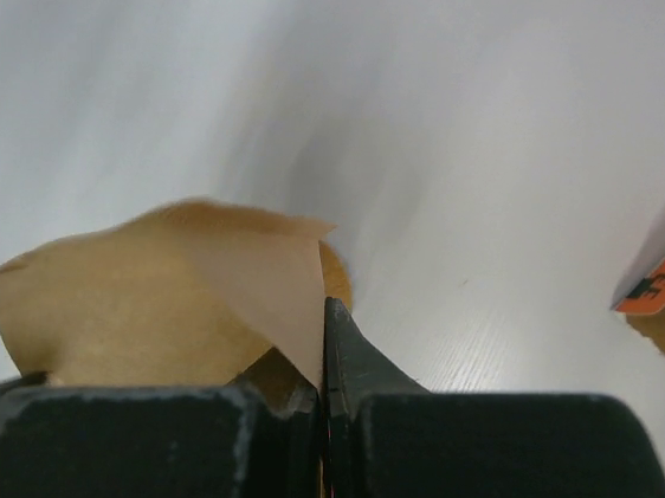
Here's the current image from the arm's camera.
point (328, 14) z-depth: 0.446 m.
sensor-to-point (598, 247) distance: 0.407 m.
estimated depth of point (574, 105): 0.413 m.
farther from viewpoint point (592, 407) vs point (462, 369): Point (462, 369).
distance camera to point (653, 349): 0.398 m.
